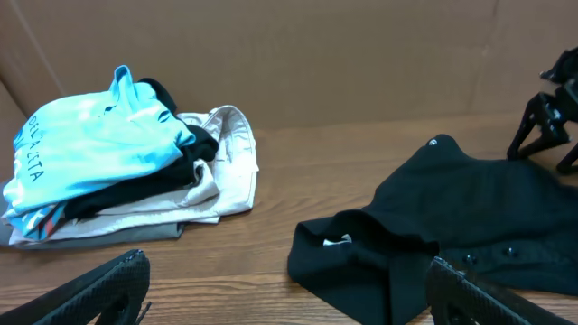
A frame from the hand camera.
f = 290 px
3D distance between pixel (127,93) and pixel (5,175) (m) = 0.335
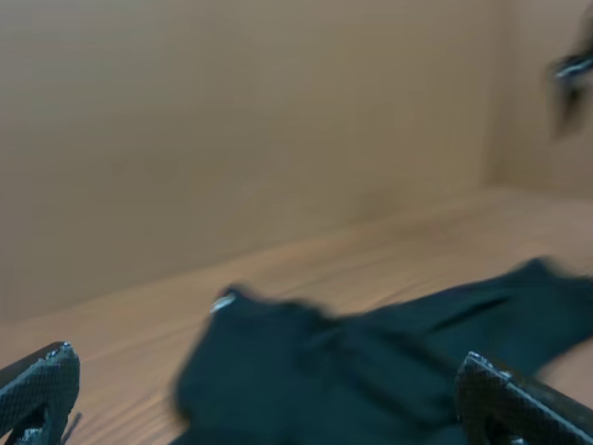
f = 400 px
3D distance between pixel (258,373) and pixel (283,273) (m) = 0.231
